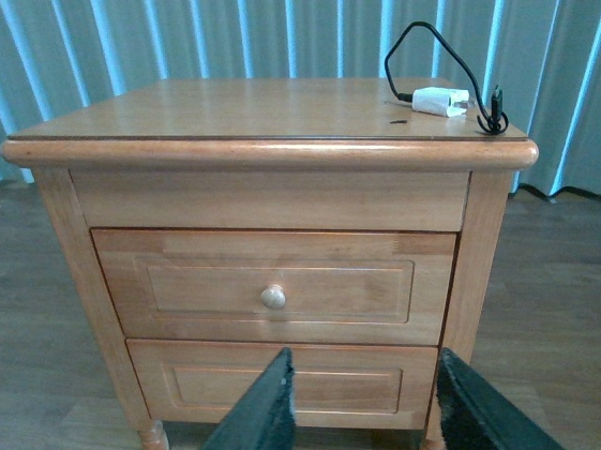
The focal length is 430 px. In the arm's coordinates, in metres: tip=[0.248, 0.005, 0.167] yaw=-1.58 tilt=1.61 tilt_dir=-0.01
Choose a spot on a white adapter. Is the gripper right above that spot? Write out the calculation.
White adapter: at (439, 102)
Spot straight below the gripper: below the image
Offset right in the image ≈ 0.109 m
Offset up in the image ≈ 0.384 m
Image right, in the arm's axes = (cos(yaw), sin(yaw)) = (cos(-1.58), sin(-1.58)) = (-0.009, -1.000)
Image up, in the arm's axes = (-sin(yaw), cos(yaw)) = (1.000, -0.009)
Move = offset right · image right + offset up · image up = 0.109 · (-0.009, -1.000) + 0.384 · (1.000, -0.009) = (0.383, -0.112) m
Target = tip + move = (0.248, 0.005) + (0.383, -0.112) = (0.631, -0.107) m
Distance to move = √(0.383² + (-0.112)²) = 0.399 m
Lined up (within 0.02 m)? 0.399 ≥ 0.02, so no
